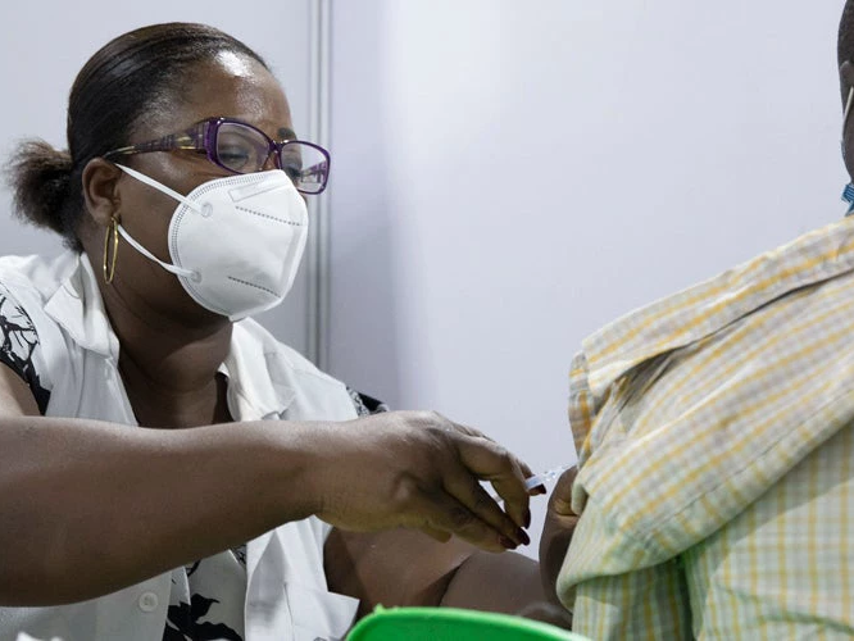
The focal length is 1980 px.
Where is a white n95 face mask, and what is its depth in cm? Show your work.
Position in the image: (234, 241)
Edge pixels: (119, 228), (303, 249)
Span in the image = sqrt((303 - 119)^2 + (249 - 228)^2) = 185 px
Actual span ≈ 14.7 cm
Distance from the camera = focal length * actual span / span in the image = 1980 * 14.7 / 185 = 157.3 cm
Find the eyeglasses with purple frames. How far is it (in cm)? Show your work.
Position in the image: (244, 153)
Edge pixels: (107, 153), (326, 164)
Span in the image = sqrt((326 - 107)^2 + (164 - 153)^2) = 219 px
Actual span ≈ 17.8 cm
Distance from the camera = focal length * actual span / span in the image = 1980 * 17.8 / 219 = 160.9 cm
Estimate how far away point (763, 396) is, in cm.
97.2
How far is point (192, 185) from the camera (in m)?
1.586
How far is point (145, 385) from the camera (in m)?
1.660
